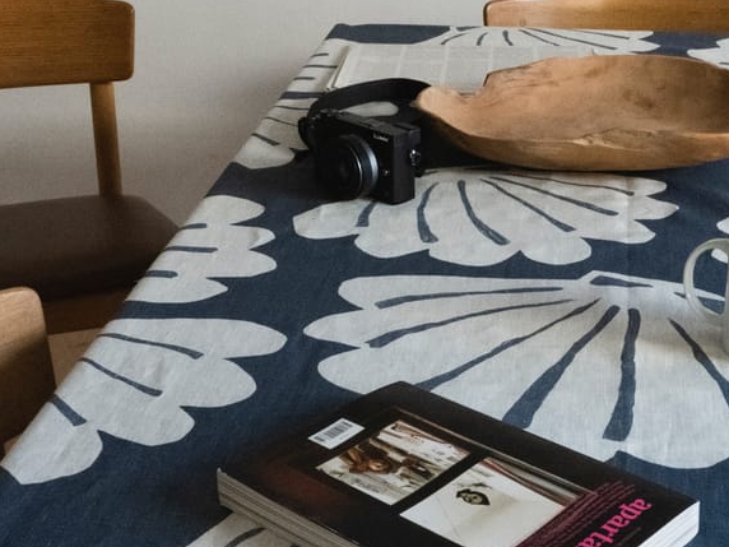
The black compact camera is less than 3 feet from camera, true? no
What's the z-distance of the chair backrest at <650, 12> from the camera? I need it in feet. About 8.0 feet from the camera.
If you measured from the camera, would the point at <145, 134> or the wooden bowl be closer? Should be the wooden bowl.
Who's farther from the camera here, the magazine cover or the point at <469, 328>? The point at <469, 328> is the farther one.
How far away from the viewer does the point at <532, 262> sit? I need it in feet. The camera is 5.2 feet from the point at <532, 262>.
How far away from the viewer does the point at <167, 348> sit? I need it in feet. Close to 4.7 feet.
